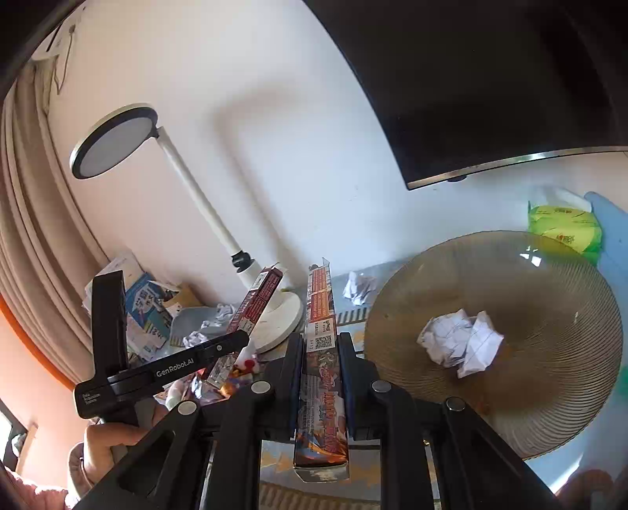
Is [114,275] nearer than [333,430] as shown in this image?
No

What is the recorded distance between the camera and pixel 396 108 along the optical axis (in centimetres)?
19.1

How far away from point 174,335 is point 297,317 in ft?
1.267

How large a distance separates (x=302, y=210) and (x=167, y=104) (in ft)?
1.193

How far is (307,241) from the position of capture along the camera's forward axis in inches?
17.00

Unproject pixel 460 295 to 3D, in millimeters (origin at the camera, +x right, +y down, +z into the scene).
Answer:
(174, 24, 252)

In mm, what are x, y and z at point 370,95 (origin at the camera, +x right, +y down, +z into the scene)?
(56, -182, 190)

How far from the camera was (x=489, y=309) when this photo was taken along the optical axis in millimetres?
228

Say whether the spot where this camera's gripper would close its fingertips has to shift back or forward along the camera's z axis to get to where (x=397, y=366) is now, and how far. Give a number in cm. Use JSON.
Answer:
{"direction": "forward", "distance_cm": 7.6}

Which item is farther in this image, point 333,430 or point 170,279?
point 170,279

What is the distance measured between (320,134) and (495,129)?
24.1 cm

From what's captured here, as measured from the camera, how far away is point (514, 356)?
0.548 feet

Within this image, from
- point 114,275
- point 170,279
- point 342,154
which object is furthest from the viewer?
point 170,279

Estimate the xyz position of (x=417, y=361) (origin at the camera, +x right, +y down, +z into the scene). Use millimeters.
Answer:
(100, 85, 213)

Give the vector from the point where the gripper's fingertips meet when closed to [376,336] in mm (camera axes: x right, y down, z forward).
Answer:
(57, 22, 90)

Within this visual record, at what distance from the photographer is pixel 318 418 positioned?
75mm

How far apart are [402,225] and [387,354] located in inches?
8.93

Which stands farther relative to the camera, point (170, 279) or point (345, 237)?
point (170, 279)

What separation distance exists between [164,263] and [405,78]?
2.247 feet

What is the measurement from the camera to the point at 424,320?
0.246 metres

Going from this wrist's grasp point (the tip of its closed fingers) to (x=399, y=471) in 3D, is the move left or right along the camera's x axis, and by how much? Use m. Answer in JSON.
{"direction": "right", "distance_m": 0.019}

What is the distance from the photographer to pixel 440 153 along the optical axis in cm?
20.1

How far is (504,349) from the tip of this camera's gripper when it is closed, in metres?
0.201

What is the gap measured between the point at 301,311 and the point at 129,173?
556mm

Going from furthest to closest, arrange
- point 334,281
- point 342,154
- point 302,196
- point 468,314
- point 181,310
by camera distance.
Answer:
point 181,310, point 334,281, point 302,196, point 342,154, point 468,314

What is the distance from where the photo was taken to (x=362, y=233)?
39.3 cm

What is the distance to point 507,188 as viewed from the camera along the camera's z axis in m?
0.264
